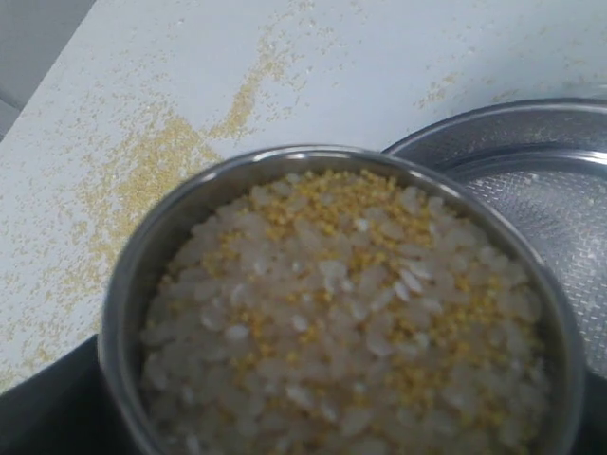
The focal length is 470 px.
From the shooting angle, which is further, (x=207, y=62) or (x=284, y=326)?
(x=207, y=62)

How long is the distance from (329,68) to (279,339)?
280mm

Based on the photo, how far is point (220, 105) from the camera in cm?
36.2

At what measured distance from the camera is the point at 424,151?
0.230 meters

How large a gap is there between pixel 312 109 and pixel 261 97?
0.047m

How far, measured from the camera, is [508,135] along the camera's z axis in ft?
0.752

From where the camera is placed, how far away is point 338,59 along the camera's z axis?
0.331 m

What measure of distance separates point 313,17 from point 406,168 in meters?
0.289

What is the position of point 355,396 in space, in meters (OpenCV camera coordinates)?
(0.008, 0.029, 0.073)

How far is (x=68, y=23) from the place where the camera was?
2.953 ft

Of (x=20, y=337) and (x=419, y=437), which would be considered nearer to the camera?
(x=419, y=437)

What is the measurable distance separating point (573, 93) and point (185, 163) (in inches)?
10.10

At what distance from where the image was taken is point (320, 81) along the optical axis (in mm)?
330

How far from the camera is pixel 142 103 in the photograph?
0.404 metres

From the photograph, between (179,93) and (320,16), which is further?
(179,93)

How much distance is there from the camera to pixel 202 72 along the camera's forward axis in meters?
0.386

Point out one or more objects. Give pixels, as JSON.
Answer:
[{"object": "small steel cup", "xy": [143, 254]}]

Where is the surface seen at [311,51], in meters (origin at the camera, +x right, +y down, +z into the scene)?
(0.007, -0.114, 0.344)
